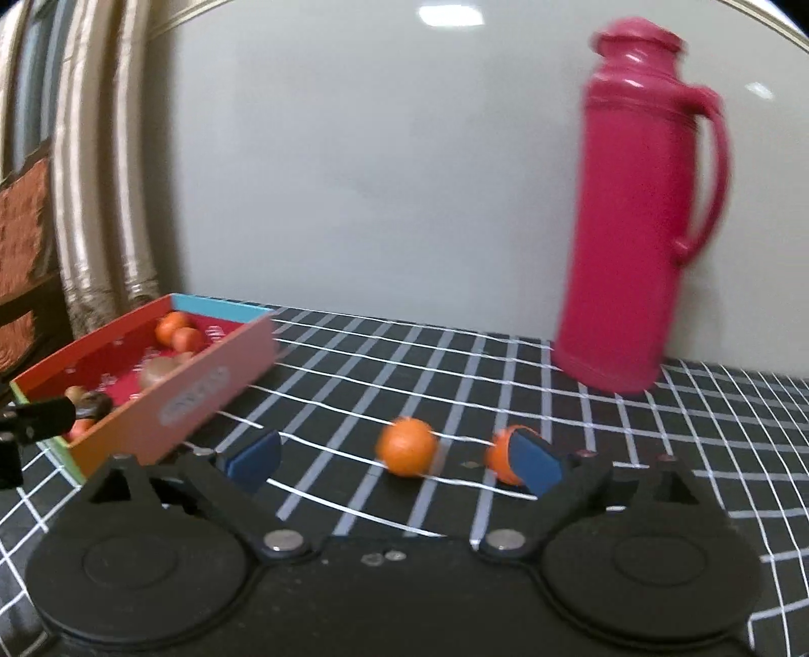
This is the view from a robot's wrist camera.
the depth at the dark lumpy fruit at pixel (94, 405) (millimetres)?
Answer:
241 millimetres
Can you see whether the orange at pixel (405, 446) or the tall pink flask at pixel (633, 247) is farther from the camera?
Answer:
The tall pink flask
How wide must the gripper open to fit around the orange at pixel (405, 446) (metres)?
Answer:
0.037 metres
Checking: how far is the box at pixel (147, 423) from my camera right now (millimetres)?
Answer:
220 millimetres
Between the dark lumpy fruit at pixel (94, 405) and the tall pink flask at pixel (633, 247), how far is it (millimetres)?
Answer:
489 millimetres
